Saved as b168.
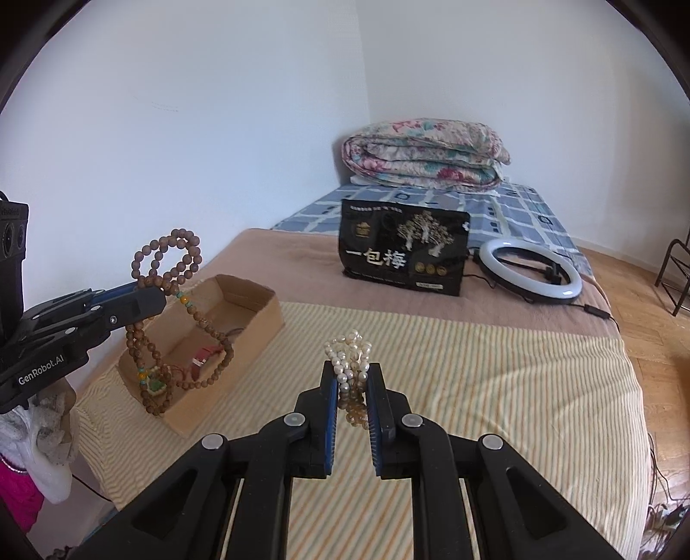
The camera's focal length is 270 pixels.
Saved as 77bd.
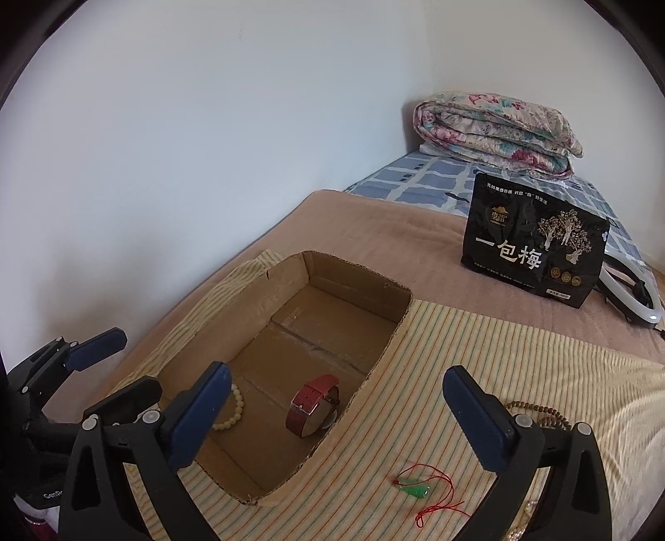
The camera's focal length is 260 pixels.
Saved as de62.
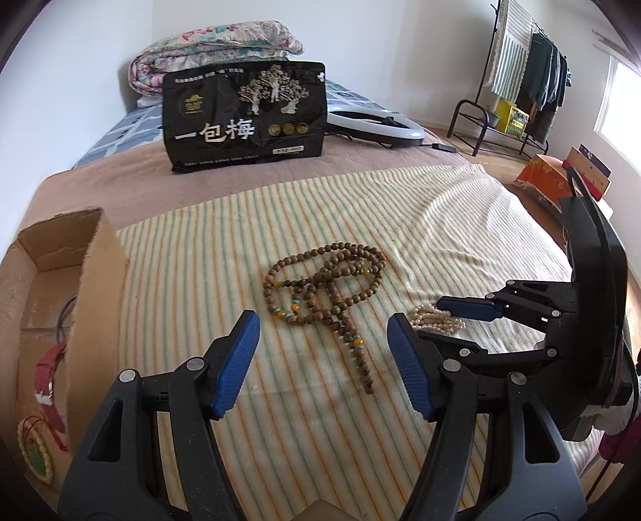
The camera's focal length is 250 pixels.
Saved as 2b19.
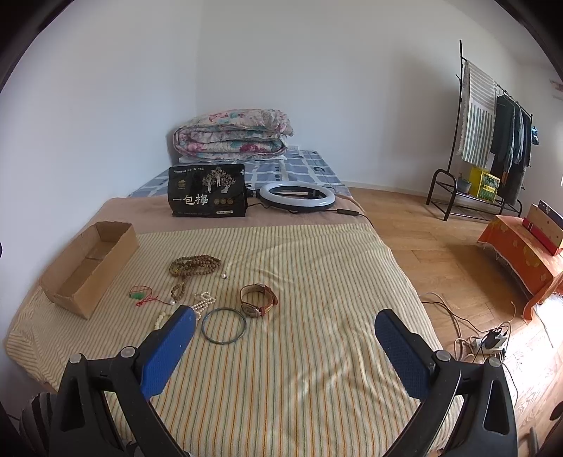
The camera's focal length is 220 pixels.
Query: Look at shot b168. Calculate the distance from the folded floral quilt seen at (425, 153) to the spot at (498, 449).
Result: Close to 46.2 inches.
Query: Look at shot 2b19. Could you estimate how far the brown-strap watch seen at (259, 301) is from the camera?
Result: 14.1 inches from the camera.
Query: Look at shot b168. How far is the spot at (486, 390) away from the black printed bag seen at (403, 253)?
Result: My estimate is 10.6 inches.
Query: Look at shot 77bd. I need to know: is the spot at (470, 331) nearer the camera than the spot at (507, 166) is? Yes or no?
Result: yes
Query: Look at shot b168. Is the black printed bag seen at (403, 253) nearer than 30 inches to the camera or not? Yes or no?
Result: yes
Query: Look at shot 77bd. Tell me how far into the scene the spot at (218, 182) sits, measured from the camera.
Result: The camera is 15.8 inches from the spot at (218, 182).
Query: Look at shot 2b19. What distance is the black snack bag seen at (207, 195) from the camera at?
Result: Roughly 22.7 inches.
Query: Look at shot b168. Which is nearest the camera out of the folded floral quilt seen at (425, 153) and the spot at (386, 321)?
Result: The spot at (386, 321) is closer to the camera.
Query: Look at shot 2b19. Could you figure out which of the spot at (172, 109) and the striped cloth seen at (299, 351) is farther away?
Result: The spot at (172, 109) is deeper.
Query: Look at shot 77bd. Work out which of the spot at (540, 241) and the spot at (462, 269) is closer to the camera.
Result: The spot at (540, 241).
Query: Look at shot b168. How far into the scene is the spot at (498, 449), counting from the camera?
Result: Around 2.4 inches.
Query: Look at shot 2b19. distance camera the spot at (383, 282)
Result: Close to 15.7 inches.
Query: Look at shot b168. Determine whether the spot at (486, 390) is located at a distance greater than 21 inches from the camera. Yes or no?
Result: no
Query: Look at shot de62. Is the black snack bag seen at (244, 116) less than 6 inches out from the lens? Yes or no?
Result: no
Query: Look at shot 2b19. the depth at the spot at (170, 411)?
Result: Somewhere near 7.2 inches.
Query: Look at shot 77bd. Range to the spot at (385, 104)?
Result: Looks like 29.2 inches.
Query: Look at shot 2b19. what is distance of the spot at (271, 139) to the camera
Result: I'd say 47.5 inches.
